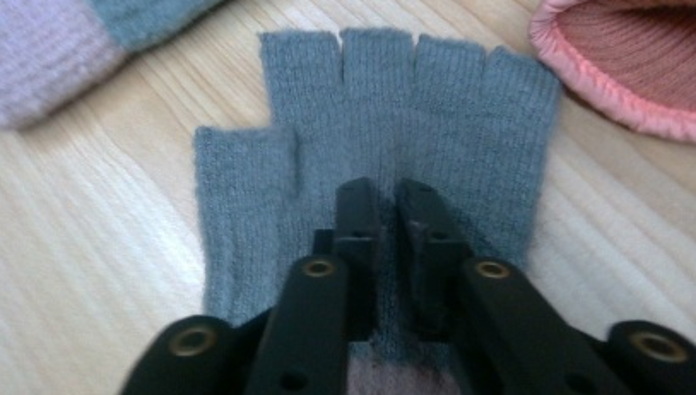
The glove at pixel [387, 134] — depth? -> about 0.104 meters
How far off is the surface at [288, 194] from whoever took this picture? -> about 0.103 meters
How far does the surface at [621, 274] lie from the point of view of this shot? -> about 0.110 meters
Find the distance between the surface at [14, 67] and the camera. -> about 0.123 meters
